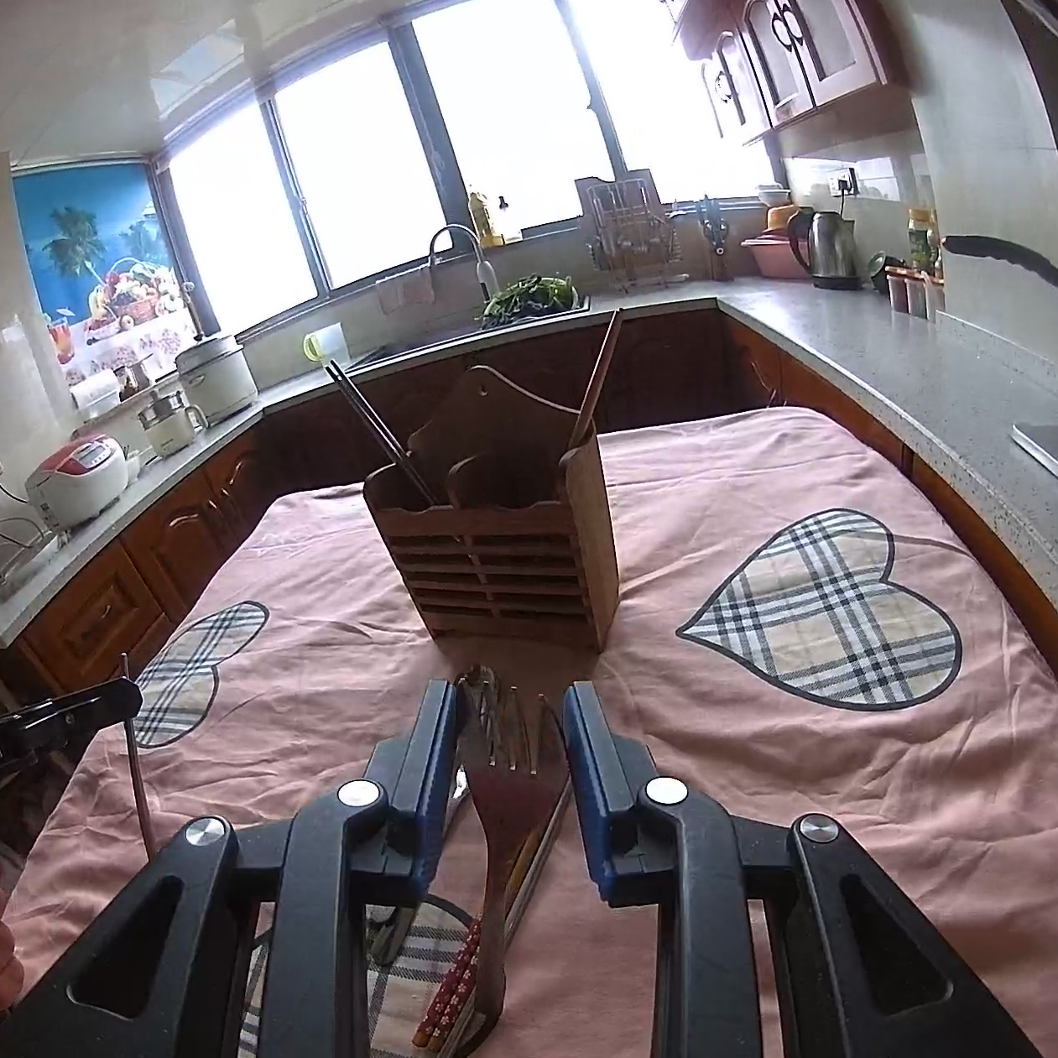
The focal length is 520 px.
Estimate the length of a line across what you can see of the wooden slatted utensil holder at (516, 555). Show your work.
True size ≈ 18.8 cm
Edge pixels: (491, 369), (491, 635)
Size in pixels = 635 - 369 = 266 px
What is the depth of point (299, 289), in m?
1.976
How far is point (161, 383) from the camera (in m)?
1.614
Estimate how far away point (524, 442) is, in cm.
33.9
